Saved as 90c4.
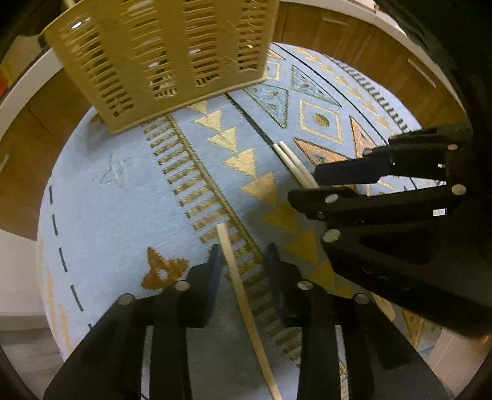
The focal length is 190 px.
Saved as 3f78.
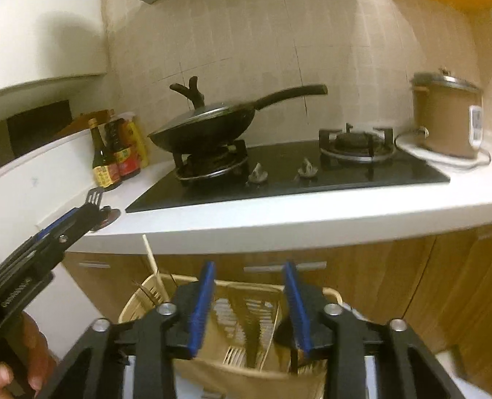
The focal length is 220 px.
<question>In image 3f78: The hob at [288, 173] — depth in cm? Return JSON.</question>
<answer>{"value_cm": 46.8}</answer>
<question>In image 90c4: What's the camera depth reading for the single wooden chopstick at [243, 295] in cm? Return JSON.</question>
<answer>{"value_cm": 11.9}</answer>
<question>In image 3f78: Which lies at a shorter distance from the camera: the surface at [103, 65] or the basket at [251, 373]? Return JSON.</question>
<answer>{"value": "basket at [251, 373]"}</answer>
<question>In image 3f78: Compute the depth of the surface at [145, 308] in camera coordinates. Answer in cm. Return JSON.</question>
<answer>{"value_cm": 18.7}</answer>
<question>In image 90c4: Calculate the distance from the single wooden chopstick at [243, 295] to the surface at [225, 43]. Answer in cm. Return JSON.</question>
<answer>{"value_cm": 19.6}</answer>
